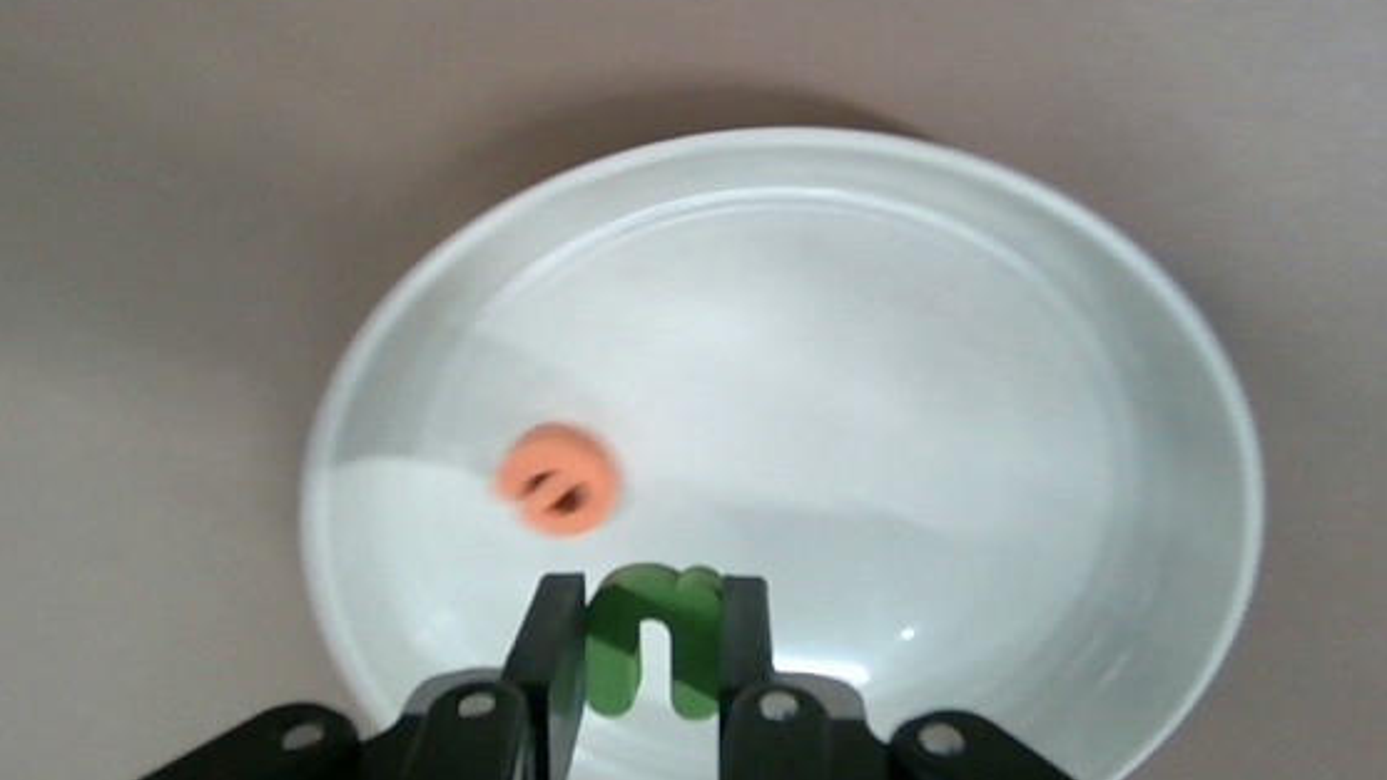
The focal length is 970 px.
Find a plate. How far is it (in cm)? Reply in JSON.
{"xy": [882, 382], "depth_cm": 20.5}
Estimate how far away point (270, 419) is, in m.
0.218
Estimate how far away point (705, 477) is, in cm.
21.6
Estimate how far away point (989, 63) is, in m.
0.183
